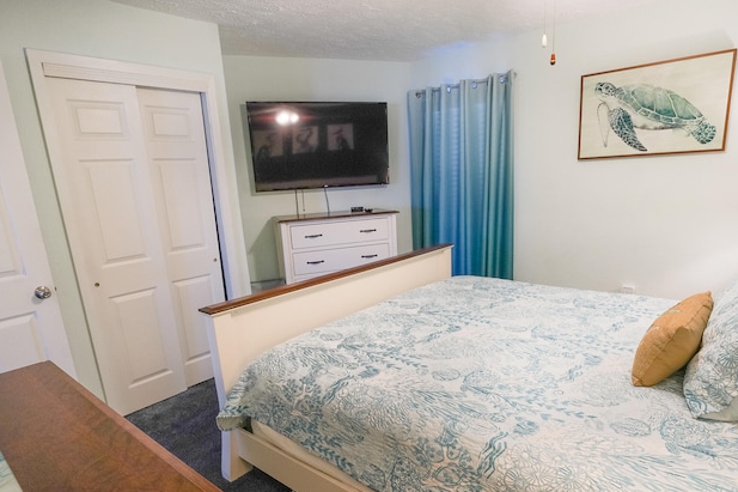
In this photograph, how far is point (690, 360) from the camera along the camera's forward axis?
1243mm

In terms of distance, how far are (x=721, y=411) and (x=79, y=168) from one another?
2.90 meters

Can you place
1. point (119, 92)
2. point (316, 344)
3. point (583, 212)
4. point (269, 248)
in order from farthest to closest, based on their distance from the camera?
point (269, 248) → point (583, 212) → point (119, 92) → point (316, 344)

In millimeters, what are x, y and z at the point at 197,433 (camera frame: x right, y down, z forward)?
(-959, 1054, 2147)

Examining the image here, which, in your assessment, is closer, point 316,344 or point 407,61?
point 316,344

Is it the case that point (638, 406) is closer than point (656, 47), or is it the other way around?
point (638, 406)

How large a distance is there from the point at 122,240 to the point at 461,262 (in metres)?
2.81

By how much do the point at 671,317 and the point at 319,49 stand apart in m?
3.16

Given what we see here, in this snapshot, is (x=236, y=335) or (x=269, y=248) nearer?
(x=236, y=335)

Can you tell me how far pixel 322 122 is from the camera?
11.5 ft

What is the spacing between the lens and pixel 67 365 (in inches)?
80.6

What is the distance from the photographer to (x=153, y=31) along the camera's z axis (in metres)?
2.31

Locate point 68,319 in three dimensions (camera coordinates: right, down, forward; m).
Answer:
(-1.64, 0.40, 2.09)

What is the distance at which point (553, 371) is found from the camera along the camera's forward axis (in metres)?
1.35

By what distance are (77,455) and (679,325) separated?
168cm

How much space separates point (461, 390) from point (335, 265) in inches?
89.6

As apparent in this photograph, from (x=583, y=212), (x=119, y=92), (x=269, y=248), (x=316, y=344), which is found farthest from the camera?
(x=269, y=248)

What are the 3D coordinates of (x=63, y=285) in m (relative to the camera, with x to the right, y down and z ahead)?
(-1.64, 0.21, 2.07)

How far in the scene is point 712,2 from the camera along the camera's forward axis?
94.5 inches

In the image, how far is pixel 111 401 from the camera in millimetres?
2288

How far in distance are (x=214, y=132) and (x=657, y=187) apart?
10.3 feet

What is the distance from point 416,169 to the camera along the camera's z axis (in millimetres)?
3998

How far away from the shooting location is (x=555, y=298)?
2065mm
